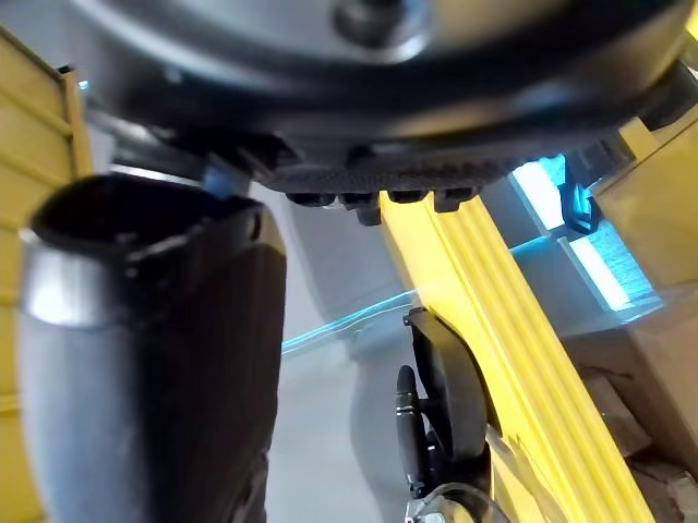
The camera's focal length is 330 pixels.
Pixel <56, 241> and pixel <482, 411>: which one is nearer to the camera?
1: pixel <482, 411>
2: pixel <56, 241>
2
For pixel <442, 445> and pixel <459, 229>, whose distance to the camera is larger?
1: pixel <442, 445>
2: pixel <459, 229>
1
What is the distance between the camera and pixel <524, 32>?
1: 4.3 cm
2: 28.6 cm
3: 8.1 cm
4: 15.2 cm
1
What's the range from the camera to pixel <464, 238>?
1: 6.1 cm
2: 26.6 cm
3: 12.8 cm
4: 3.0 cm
2
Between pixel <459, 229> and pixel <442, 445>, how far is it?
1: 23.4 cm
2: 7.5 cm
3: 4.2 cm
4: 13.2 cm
1
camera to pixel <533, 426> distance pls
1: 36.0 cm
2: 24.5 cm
2
